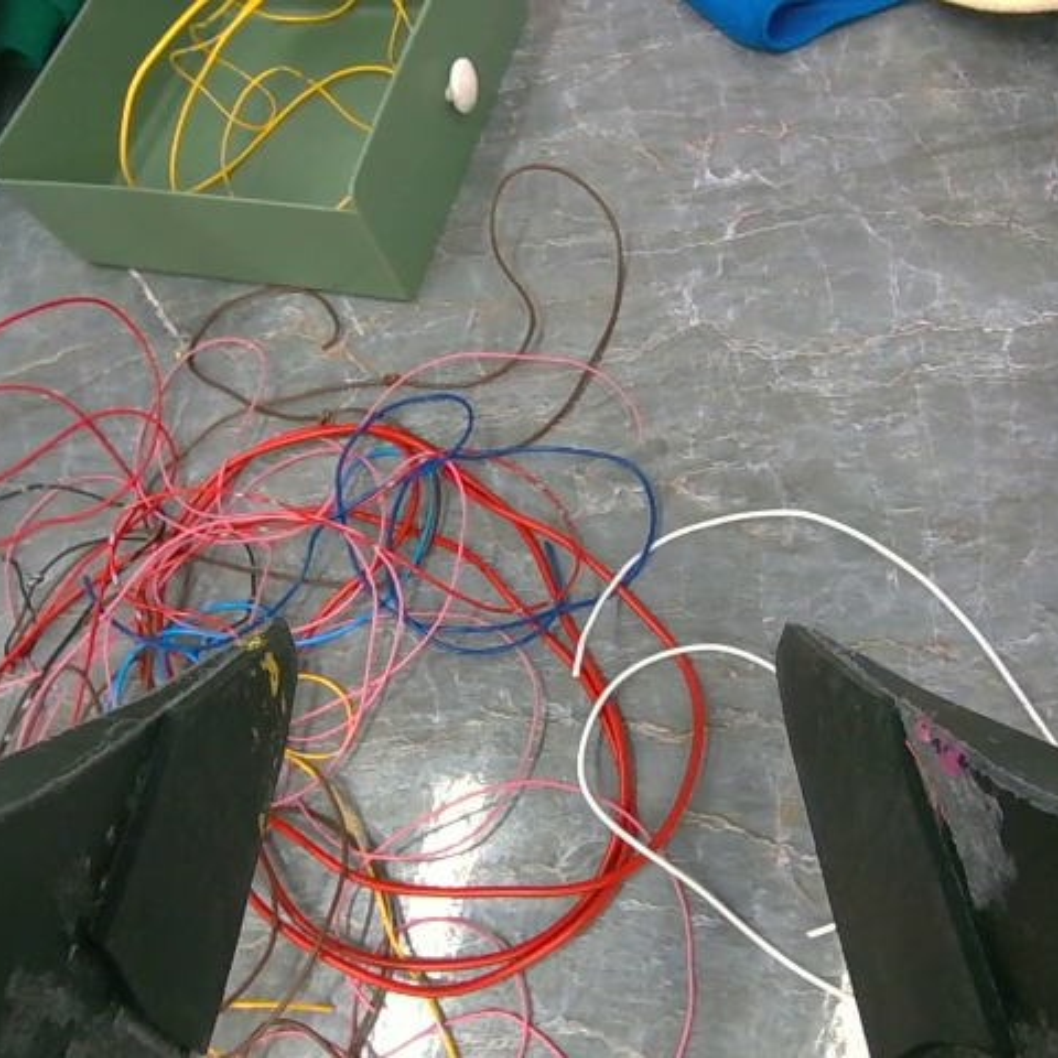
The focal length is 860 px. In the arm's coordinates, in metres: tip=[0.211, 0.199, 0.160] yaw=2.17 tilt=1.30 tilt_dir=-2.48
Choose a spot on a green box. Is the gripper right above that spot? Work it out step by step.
Green box: at (283, 230)
Spot straight below the gripper: (645, 778)
Offset right in the picture ≈ -0.128 m
Offset up in the picture ≈ 0.212 m
Picture right, in the arm's axes = (cos(yaw), sin(yaw)) = (cos(2.17), sin(2.17)) = (-0.564, 0.826)
Picture up, in the arm's axes = (-sin(yaw), cos(yaw)) = (-0.826, -0.564)
Move = offset right · picture right + offset up · picture up = -0.128 · (-0.564, 0.826) + 0.212 · (-0.826, -0.564) = (-0.103, -0.225) m
Goal = tip + move = (0.211, 0.199) + (-0.103, -0.225) = (0.108, -0.026) m
Length of the move = √((-0.103)² + (-0.225)²) = 0.247 m
Lined up (within 0.02 m)? 0.247 ≥ 0.02, so no
